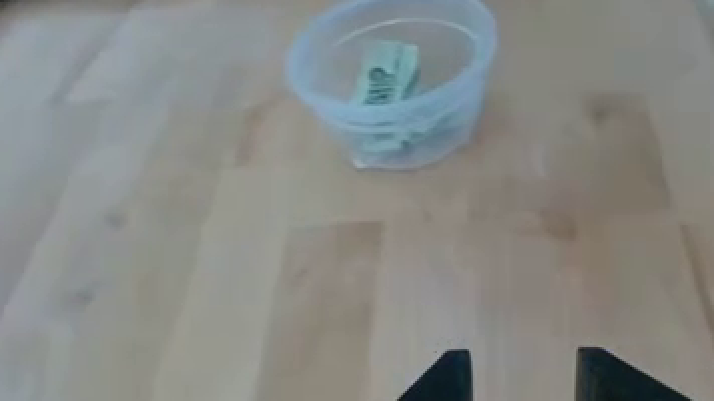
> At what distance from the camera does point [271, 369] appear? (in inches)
Maybe 10.9 in.
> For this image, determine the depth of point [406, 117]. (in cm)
The depth is 30.2 cm.
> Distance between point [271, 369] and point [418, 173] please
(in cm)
About 12.4 cm, straight-line.
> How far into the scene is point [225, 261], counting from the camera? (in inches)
Close to 12.9 in.
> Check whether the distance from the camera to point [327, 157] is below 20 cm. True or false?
False
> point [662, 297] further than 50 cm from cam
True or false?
False
